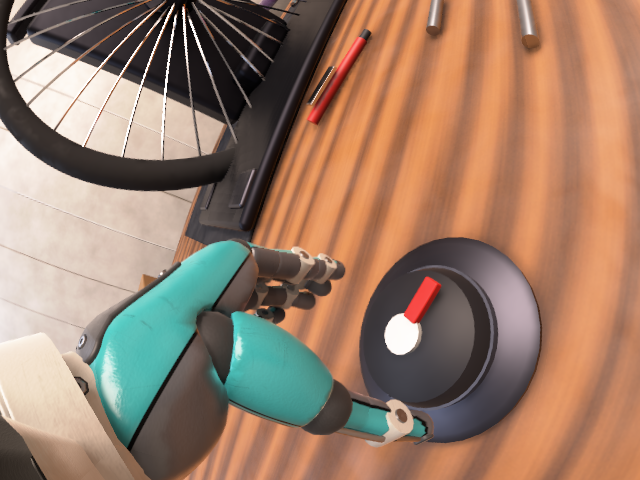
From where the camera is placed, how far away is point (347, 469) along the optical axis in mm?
170

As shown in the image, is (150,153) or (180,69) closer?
(180,69)

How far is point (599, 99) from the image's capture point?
0.353ft

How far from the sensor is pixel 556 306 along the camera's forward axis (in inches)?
4.40

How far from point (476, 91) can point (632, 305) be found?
0.177m

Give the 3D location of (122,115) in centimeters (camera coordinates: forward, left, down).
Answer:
(134.5, 110.7, -69.8)

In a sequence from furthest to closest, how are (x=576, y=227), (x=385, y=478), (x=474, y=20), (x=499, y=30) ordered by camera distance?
(x=474, y=20) → (x=499, y=30) → (x=385, y=478) → (x=576, y=227)

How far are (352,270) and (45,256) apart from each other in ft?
5.830

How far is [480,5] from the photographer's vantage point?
19.8 cm

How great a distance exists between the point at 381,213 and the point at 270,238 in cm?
17.9

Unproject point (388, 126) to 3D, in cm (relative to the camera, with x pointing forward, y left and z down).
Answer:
(25.7, -6.2, -10.3)

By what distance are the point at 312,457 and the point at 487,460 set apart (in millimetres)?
143

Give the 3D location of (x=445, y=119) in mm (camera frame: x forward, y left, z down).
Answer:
(204, -96, -92)

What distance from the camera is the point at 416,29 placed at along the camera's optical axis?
0.267 m

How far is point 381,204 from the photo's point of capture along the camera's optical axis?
23.4cm

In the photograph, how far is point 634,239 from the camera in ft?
0.280

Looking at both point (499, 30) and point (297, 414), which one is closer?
point (297, 414)

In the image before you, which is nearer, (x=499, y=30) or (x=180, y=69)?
(x=499, y=30)

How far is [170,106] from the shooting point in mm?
1498

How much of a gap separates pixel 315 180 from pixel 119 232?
154.4 cm

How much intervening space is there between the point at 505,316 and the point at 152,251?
1.747 m

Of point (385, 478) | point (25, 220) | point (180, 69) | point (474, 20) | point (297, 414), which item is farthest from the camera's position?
point (25, 220)

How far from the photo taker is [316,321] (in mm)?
252
